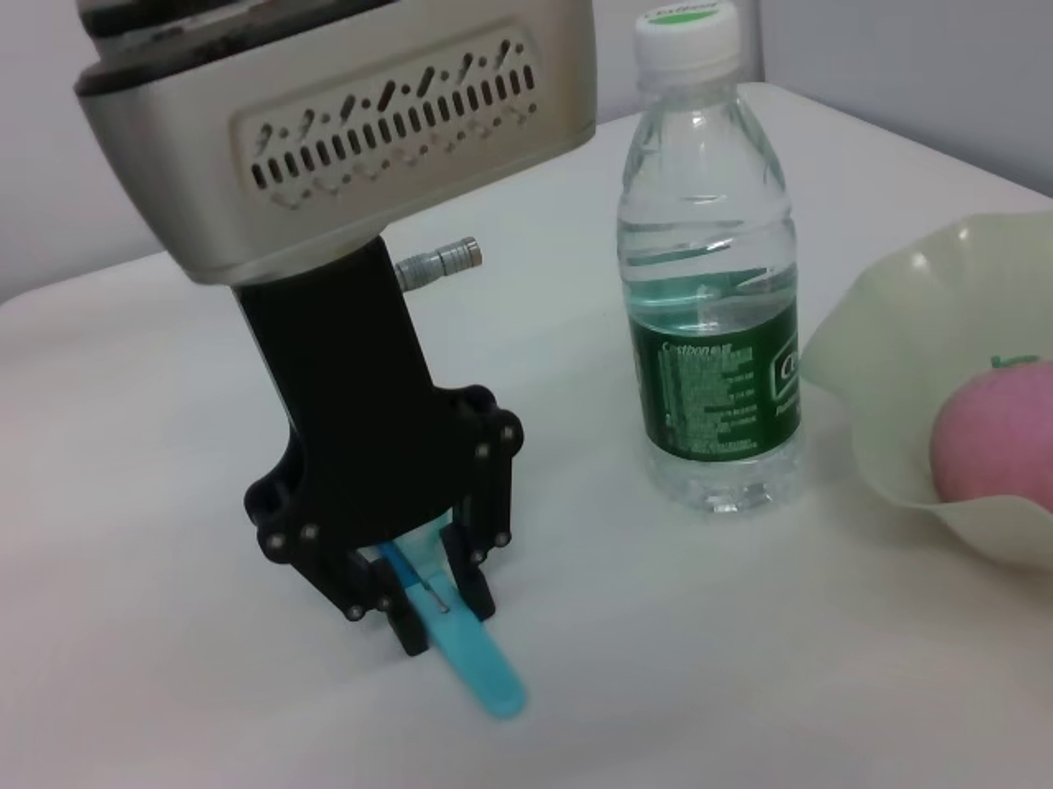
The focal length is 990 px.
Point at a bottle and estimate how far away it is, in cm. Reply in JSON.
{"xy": [708, 237], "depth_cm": 31.7}
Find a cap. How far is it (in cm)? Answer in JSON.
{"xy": [688, 41], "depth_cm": 28.9}
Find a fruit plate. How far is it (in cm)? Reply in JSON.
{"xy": [960, 299], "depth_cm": 40.3}
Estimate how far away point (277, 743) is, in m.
0.323
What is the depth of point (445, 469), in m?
0.301
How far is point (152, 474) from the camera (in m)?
0.472
